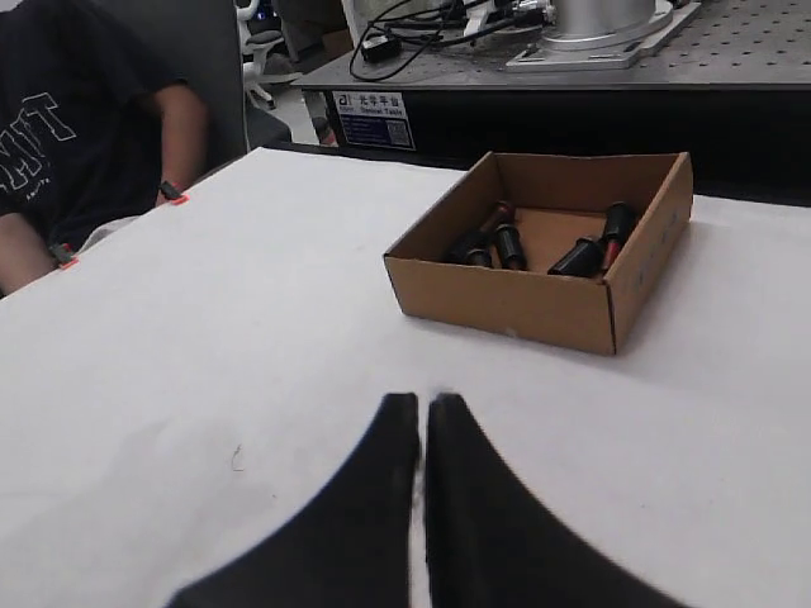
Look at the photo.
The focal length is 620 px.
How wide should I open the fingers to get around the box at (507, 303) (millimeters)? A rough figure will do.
183 mm

